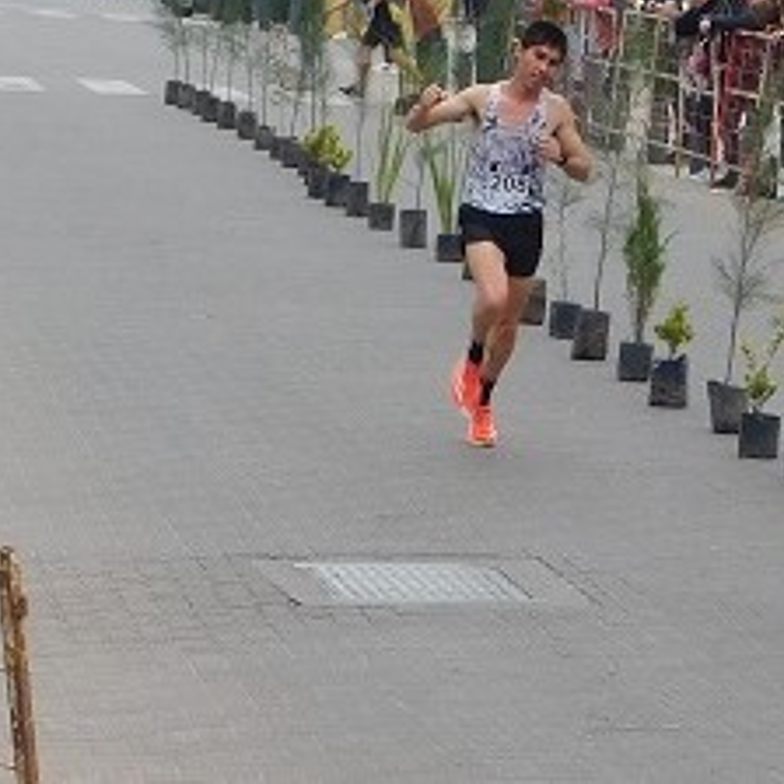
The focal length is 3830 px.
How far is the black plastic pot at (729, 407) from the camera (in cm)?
1543.8
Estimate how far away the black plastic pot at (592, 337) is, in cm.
1762.5
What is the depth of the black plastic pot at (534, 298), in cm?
1899.2
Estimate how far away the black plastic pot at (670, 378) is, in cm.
1612.5
